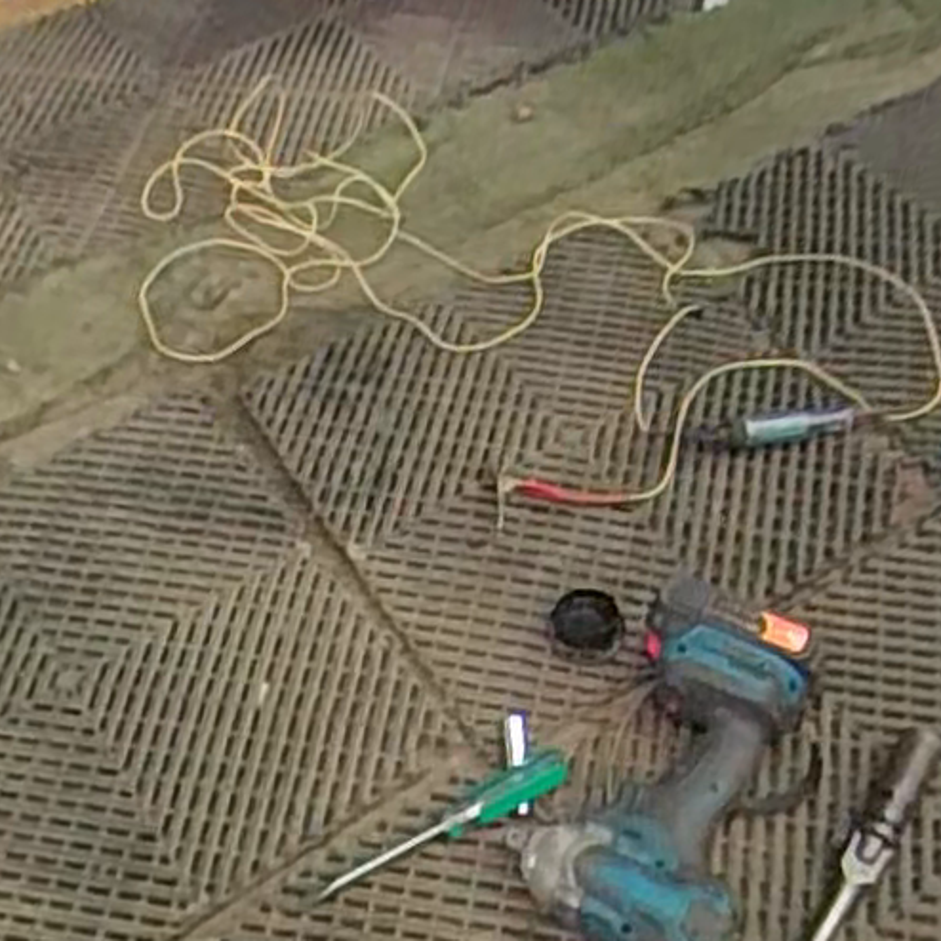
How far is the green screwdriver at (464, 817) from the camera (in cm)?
86.8
